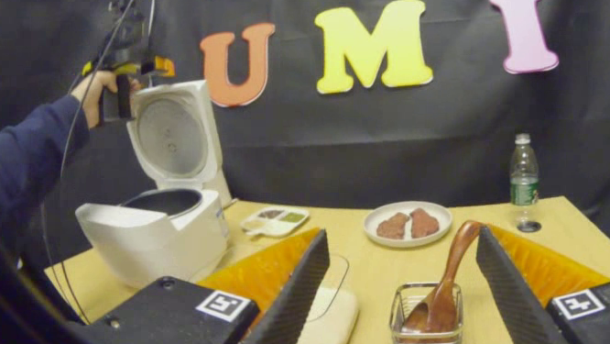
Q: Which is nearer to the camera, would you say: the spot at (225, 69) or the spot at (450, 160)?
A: spot at (450, 160)
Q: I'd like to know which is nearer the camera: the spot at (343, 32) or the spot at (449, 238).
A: spot at (449, 238)
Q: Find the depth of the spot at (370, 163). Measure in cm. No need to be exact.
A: 85
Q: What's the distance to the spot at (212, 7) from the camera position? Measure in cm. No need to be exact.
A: 96
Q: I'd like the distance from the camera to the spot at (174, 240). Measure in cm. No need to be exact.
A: 44
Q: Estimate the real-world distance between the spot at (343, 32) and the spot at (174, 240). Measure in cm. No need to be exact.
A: 79
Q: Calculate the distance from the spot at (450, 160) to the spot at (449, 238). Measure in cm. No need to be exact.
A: 31
